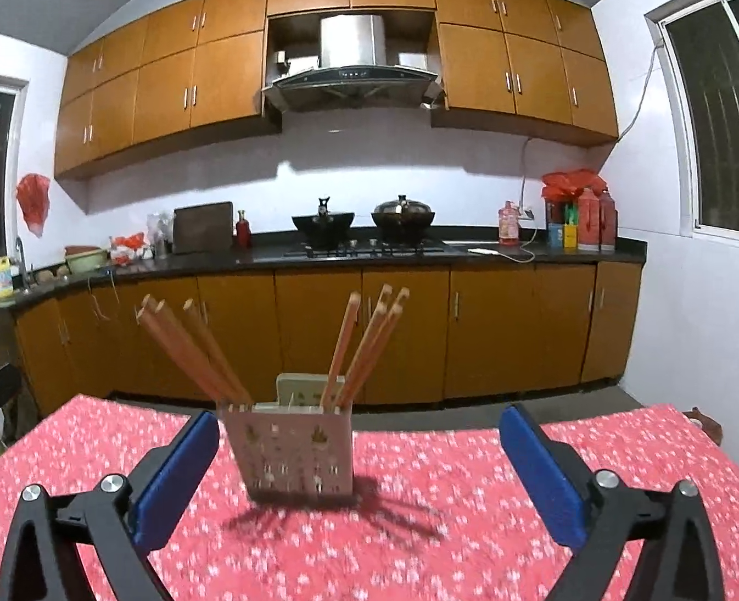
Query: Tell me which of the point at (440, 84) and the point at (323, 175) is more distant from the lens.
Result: point at (323, 175)
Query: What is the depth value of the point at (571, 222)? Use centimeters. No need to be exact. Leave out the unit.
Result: 173
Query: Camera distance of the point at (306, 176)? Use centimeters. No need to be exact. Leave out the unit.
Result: 185
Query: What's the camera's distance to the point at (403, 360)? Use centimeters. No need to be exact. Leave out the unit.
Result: 152
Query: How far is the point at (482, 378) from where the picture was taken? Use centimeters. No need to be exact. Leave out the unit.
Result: 155
